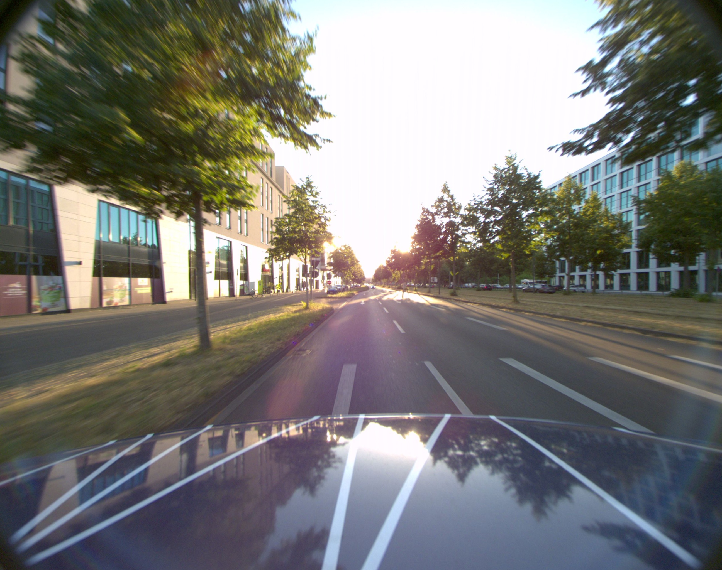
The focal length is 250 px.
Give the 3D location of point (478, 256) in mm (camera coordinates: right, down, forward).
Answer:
(19475, -5216, 42575)

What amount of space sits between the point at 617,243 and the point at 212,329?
44592 millimetres

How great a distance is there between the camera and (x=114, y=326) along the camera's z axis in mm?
10927

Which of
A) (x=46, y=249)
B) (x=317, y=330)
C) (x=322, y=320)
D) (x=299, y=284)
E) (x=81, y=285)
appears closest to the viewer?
(x=317, y=330)

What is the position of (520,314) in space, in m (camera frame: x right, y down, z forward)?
(7.34, 1.24, 11.78)

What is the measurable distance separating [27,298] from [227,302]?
12.2 metres

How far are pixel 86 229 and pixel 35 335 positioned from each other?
888 cm

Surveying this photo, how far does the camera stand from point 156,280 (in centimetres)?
1990

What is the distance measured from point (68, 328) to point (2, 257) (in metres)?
5.12

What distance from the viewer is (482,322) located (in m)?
9.95

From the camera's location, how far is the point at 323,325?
10.6 m

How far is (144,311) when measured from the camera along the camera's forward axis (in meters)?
16.3

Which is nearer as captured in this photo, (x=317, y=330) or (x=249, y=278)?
(x=317, y=330)

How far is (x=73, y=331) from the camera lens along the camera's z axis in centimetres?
981

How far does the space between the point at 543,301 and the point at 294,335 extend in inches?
745

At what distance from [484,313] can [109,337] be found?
15.4 meters

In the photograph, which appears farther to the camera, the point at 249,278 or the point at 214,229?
the point at 249,278

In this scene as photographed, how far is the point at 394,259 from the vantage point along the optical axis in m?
56.7

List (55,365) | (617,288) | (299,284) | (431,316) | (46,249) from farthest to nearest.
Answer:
(299,284) → (617,288) → (46,249) → (431,316) → (55,365)

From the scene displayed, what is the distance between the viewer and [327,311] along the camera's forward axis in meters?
14.0

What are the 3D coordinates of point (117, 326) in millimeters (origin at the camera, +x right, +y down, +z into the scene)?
(-10657, 1664, 11030)

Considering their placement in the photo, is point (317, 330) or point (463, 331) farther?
point (317, 330)

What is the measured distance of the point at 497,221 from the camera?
14.4 m
